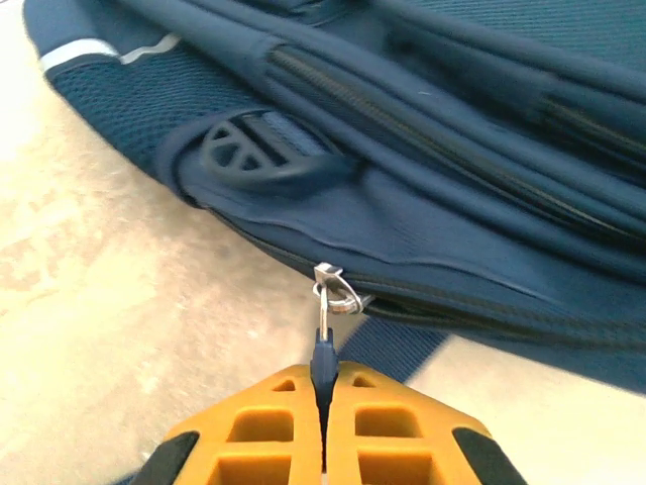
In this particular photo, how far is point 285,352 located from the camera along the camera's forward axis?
0.15 m

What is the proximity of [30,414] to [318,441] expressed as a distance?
14.0 centimetres

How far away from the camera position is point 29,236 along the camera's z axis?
17.5 cm

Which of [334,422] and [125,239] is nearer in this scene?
[334,422]

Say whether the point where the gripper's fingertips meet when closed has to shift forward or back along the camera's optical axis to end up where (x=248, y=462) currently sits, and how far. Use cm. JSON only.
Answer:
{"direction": "back", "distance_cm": 3.4}

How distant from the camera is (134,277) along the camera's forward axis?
0.17 metres

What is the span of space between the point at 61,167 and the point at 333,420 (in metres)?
0.19

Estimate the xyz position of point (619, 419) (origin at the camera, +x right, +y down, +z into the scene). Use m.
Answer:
(0.110, 0.066, 0.143)

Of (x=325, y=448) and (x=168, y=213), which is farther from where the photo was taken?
(x=168, y=213)

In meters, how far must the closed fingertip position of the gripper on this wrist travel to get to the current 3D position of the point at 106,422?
0.10

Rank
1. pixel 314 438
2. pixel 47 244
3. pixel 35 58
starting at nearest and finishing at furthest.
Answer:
pixel 314 438
pixel 47 244
pixel 35 58

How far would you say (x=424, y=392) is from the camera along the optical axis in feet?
0.48

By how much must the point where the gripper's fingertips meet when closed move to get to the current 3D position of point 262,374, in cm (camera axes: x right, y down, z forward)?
(-2.2, 1.7, 5.6)

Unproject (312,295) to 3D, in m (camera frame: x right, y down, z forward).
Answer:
(-0.003, 0.023, 0.163)

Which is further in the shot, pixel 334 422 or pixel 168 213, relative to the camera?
pixel 168 213

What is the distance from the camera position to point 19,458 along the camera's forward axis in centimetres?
13.9

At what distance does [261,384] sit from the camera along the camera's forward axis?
81 millimetres

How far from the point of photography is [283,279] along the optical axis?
0.544 feet

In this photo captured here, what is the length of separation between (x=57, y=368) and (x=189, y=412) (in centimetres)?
5.6

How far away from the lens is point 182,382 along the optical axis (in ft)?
0.49

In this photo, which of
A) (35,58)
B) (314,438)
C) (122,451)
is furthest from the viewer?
(35,58)

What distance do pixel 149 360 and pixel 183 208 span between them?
0.221 ft

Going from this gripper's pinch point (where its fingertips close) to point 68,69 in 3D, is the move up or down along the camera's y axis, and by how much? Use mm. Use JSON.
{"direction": "up", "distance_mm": 101}

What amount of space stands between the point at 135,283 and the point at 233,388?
0.06 m

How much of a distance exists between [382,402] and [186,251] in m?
0.12

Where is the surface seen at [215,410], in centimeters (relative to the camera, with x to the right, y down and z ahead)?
(-1.9, 3.1, 7.1)

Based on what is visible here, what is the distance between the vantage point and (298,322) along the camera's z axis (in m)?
0.16
